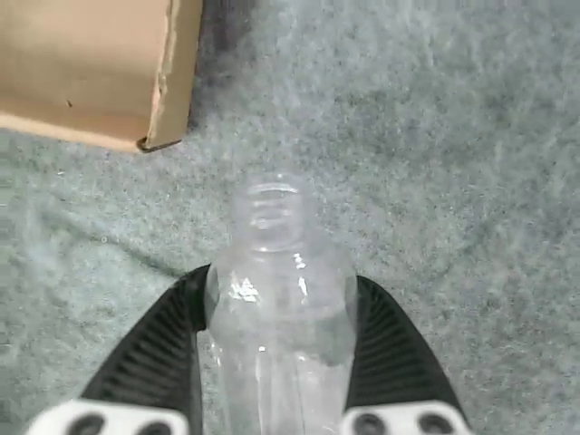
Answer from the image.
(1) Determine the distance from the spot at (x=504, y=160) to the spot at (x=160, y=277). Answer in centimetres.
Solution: 17.4 centimetres
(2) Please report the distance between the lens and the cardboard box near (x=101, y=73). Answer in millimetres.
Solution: 186 millimetres
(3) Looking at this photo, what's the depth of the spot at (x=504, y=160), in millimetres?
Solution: 190 millimetres
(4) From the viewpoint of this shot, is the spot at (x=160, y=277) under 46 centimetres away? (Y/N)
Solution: Y
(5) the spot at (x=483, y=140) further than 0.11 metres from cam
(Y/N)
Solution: Y
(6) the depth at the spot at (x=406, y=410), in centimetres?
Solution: 7.8 centimetres
